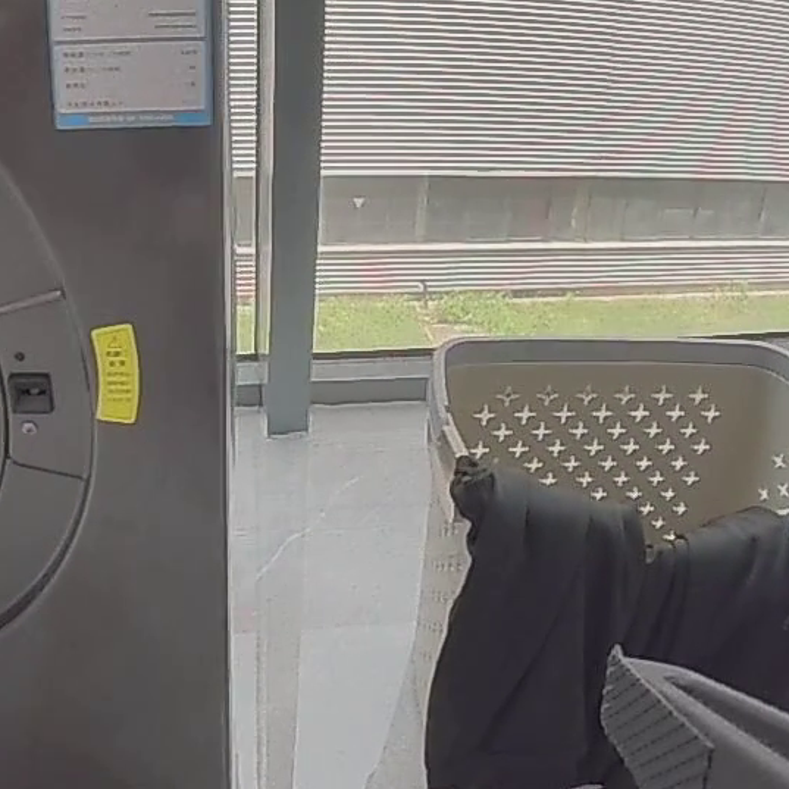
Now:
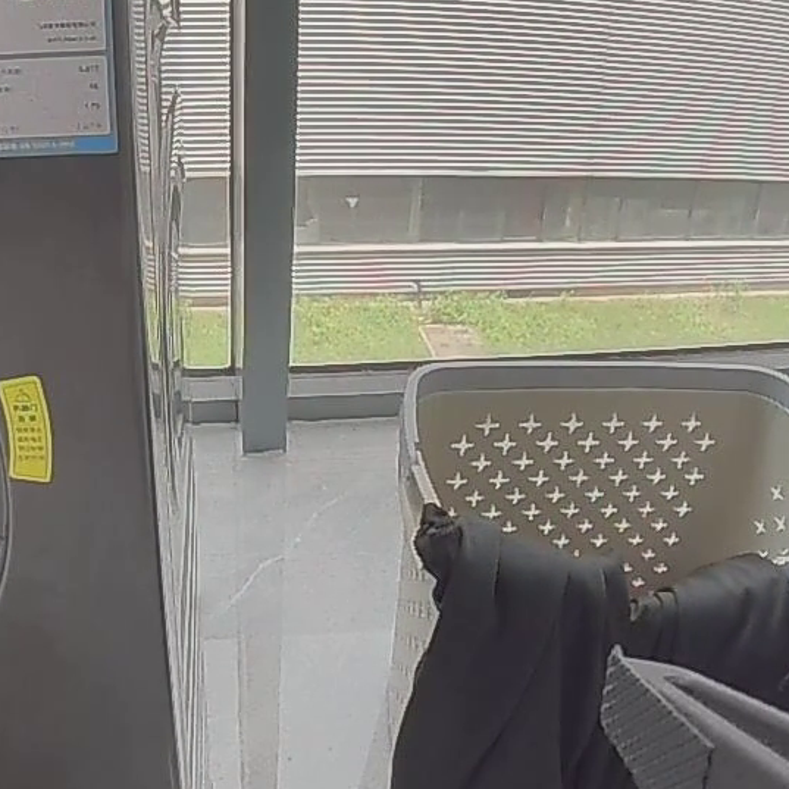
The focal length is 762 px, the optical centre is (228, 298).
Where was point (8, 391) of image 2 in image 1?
[101, 339]
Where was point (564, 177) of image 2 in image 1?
[574, 170]
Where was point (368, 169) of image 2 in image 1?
[374, 170]
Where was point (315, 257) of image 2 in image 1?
[325, 256]
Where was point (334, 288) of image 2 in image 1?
[340, 288]
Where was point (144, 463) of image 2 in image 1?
[219, 408]
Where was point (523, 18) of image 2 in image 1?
[535, 18]
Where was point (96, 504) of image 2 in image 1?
[172, 448]
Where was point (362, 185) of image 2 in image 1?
[368, 186]
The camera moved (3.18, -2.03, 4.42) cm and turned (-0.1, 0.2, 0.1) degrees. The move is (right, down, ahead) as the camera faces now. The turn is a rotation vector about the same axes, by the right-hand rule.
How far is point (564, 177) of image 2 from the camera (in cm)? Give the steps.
Same point in image 1: (574, 170)
Lens distortion: too large to triangulate
Depth by eye ~ 113.8 cm
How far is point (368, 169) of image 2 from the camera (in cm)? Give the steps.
Same point in image 1: (374, 170)
Lens distortion: small
Corrected for the turn = (374, 170) rotated by (0.1, -0.2, -0.1) degrees = (371, 168)
Shift in x = 371 - 368 = 3 px, too small to triangulate
Depth by eye ~ 110.9 cm
